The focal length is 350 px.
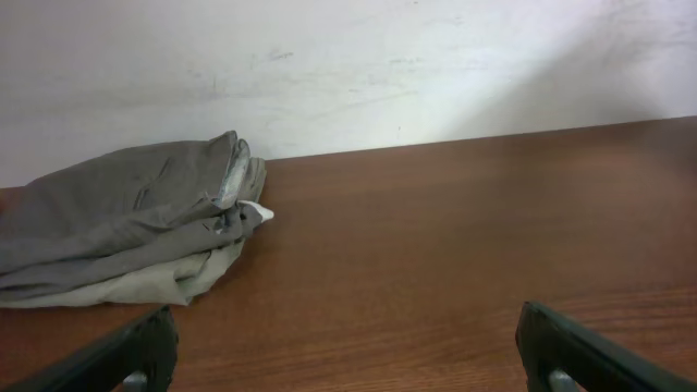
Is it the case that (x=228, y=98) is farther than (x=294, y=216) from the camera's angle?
Yes

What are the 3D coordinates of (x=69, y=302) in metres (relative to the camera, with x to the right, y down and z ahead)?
(-0.260, 0.098, 0.324)

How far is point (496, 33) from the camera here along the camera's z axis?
0.555 metres

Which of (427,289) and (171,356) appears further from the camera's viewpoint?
(427,289)

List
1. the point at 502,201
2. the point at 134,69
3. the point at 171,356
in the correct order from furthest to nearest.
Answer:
the point at 134,69
the point at 502,201
the point at 171,356

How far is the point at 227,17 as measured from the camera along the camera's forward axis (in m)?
0.512

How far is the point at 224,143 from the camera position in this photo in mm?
501

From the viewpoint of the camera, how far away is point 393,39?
21.52 inches

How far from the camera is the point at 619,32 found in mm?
571

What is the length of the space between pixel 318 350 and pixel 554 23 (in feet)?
1.956

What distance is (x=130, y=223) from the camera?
1.128 feet

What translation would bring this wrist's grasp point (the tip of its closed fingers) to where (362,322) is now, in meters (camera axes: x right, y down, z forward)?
(0.012, 0.076, 0.211)

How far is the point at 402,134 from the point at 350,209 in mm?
222

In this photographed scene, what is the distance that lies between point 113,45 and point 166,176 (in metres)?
0.230

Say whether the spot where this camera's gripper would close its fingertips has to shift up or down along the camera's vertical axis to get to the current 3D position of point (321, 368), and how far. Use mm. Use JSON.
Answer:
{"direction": "down", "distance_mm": 99}

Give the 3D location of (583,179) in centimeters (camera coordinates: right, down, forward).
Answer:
(32.4, -2.4, 48.7)

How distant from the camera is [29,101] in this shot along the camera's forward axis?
545mm

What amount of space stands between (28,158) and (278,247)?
0.506 meters

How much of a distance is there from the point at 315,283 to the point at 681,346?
0.298m

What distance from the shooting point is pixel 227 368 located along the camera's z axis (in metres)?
0.277

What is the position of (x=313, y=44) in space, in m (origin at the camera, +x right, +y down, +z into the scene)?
(-0.056, -0.233, 0.539)

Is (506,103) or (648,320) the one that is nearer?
(648,320)

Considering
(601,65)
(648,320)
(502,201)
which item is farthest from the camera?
(601,65)

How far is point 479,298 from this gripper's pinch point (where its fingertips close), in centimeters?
26.0

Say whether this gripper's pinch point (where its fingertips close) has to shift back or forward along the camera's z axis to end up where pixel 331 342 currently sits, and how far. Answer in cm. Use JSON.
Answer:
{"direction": "forward", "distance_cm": 19.7}

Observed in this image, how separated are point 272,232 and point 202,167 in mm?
140

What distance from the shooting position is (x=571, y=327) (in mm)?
76
